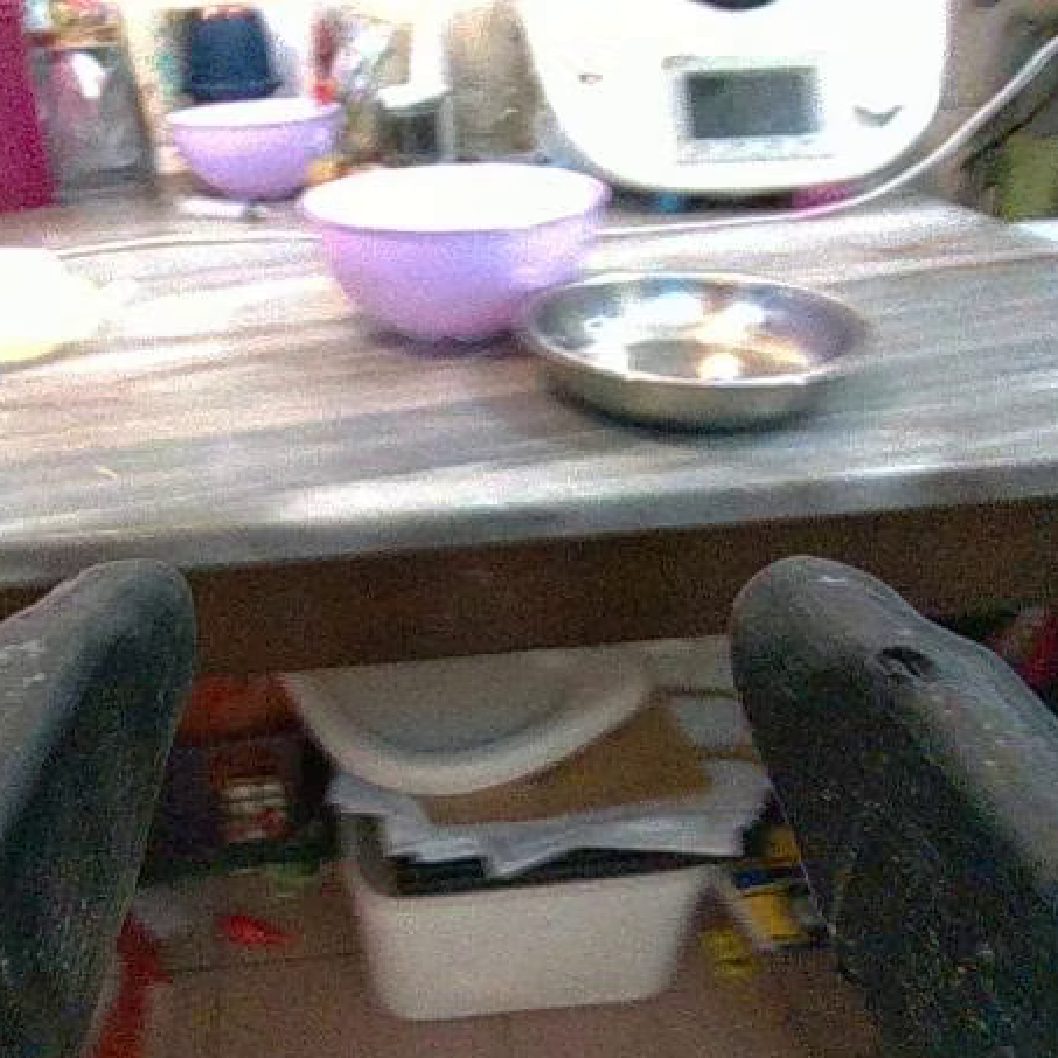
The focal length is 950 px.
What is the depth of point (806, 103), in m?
0.641
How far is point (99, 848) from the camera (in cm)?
7.4
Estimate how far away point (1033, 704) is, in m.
0.069
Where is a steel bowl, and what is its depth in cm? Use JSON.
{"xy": [659, 349], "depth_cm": 40.8}
